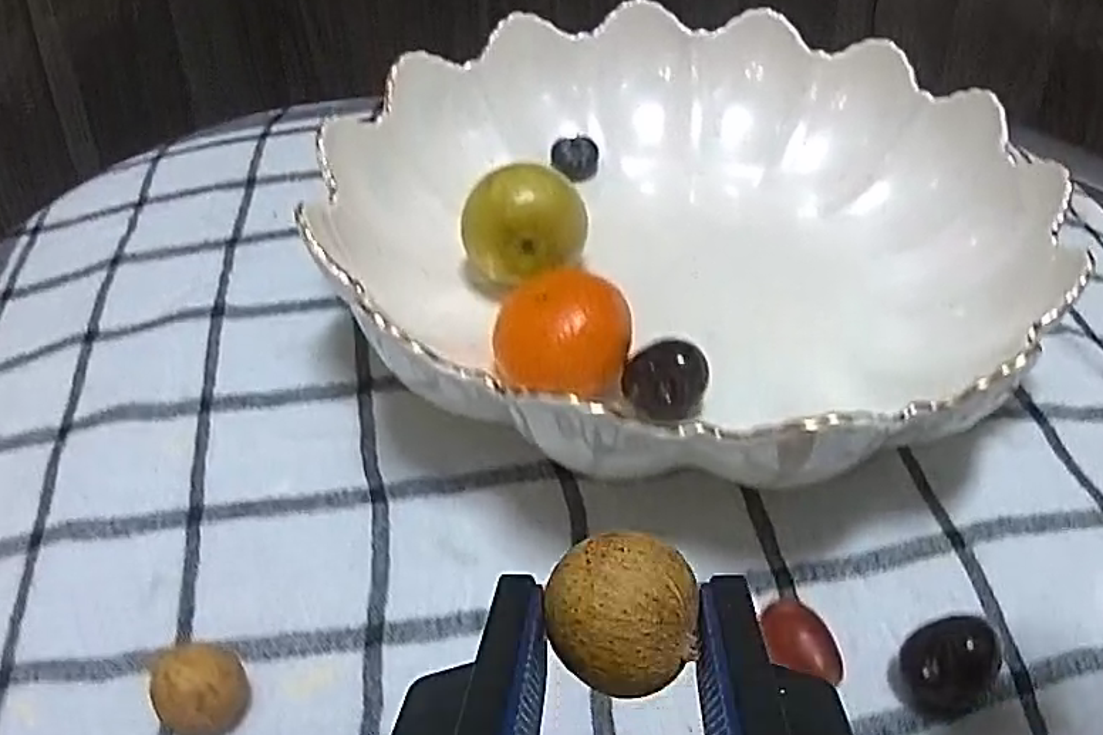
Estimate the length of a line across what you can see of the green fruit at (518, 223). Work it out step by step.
Real span ≈ 4.7 cm
Opposite edges: (464, 249), (579, 196)
Span in the image = √((579 − 464)² + (249 − 196)²) = 127 px
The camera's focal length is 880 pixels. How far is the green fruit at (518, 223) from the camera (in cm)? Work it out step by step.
Depth = focal length × real span ÷ span in the image = 880 × 4.7 ÷ 127 = 32.6 cm
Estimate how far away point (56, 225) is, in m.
0.38
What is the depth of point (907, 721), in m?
0.22
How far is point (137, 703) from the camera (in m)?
0.21
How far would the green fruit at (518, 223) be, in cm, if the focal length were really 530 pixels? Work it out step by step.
Depth = focal length × real span ÷ span in the image = 530 × 4.7 ÷ 127 = 19.6 cm
